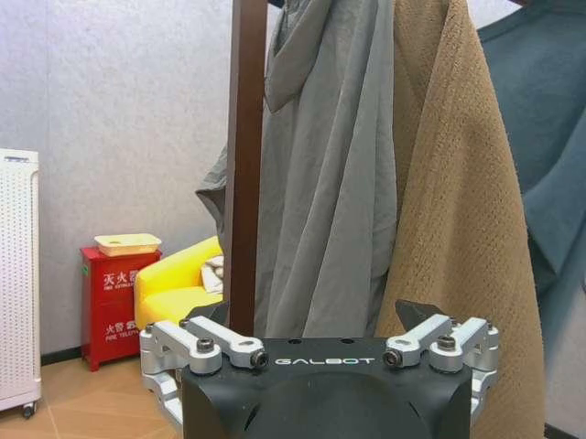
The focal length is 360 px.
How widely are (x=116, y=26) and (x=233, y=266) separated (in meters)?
1.98

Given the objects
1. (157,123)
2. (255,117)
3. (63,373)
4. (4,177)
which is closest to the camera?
(255,117)

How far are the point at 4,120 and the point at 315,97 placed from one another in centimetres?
185.6

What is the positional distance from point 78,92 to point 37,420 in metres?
1.45

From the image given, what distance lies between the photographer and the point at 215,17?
7.205 feet

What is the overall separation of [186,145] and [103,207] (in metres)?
0.59

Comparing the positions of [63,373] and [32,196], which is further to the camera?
[63,373]

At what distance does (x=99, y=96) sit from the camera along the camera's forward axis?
6.023ft

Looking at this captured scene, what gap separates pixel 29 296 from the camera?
1274 mm

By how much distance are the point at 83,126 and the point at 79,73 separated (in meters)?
0.26

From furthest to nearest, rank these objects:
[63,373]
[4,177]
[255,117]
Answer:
[63,373]
[4,177]
[255,117]

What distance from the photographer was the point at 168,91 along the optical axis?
2.06 meters

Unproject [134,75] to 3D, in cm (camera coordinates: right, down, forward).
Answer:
(-86.9, -80.5, 193.6)

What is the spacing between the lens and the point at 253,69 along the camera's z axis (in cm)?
39.9

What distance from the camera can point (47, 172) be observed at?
1.71m

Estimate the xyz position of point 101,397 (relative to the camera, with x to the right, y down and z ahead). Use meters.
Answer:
(-0.775, 0.693, 1.429)

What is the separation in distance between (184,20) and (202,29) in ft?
0.39

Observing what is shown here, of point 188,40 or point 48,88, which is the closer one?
point 48,88

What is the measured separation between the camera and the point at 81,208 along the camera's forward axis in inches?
71.75

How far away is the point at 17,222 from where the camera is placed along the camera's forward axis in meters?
1.22

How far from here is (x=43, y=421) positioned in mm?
1275

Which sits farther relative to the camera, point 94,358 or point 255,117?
point 94,358

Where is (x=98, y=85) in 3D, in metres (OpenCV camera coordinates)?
(-1.005, -0.710, 1.830)
